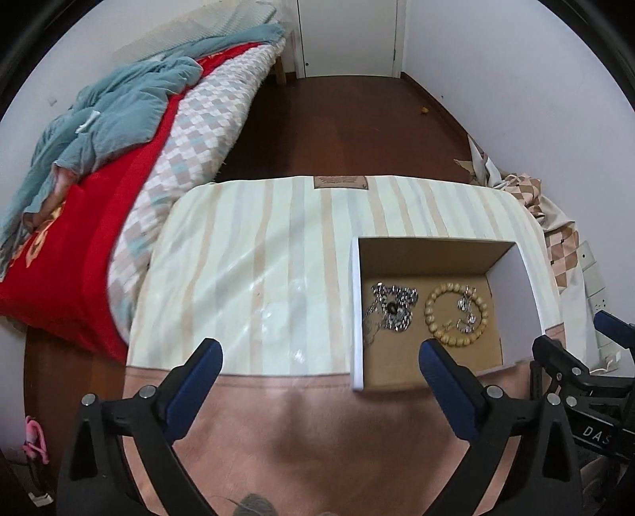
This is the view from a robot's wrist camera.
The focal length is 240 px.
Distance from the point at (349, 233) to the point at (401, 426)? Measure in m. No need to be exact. 0.22
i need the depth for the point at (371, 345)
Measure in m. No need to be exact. 0.22
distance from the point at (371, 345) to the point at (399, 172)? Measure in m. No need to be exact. 0.96
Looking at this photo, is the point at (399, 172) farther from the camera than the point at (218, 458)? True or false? true
